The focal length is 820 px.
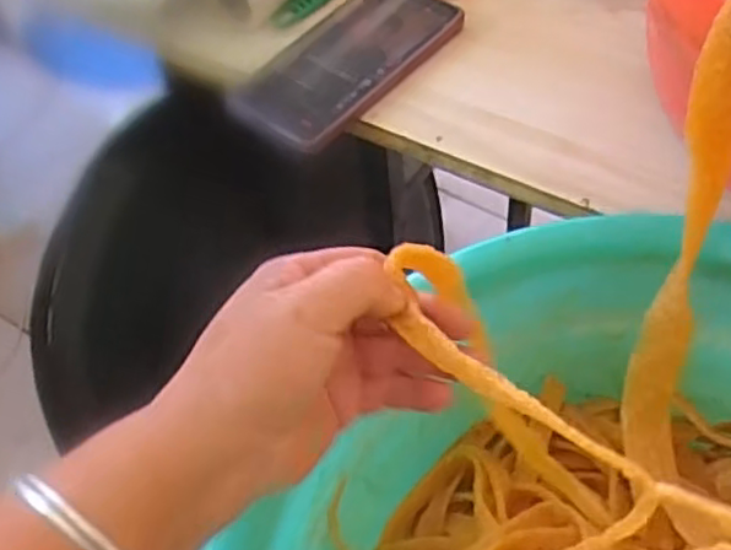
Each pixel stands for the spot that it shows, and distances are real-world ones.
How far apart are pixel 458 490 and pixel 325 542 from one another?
0.289 ft

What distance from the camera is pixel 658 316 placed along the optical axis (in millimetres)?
426

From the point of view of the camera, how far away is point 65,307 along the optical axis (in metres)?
0.785

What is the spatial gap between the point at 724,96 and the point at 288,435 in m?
0.227

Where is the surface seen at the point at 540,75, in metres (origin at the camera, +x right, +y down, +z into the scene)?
(0.121, -0.138, 0.566)

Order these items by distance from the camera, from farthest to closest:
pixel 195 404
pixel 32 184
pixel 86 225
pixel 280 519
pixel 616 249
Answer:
pixel 32 184 → pixel 86 225 → pixel 616 249 → pixel 280 519 → pixel 195 404

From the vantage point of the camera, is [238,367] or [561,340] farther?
[561,340]

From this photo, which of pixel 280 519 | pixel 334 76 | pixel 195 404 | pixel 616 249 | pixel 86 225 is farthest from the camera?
pixel 86 225

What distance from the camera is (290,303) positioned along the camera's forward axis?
0.973ft

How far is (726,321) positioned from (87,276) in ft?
1.848

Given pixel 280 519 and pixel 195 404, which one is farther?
pixel 280 519

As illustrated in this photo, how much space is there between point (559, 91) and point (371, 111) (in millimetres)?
134

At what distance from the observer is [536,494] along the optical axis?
46.3 cm

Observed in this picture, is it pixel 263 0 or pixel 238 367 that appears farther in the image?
pixel 263 0

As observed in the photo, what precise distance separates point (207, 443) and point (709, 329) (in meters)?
0.353

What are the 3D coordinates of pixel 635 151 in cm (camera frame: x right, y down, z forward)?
(17.1, -7.8, 51.7)

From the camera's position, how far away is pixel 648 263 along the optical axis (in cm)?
48.4

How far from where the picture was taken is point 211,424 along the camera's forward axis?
11.16 inches

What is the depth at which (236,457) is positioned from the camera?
0.286 meters

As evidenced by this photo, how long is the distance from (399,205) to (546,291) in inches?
13.56

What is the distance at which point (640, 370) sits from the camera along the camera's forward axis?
0.438 metres

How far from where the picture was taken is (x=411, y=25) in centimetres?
58.1

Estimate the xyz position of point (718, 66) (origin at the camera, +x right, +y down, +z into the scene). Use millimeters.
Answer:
(145, -85, 334)
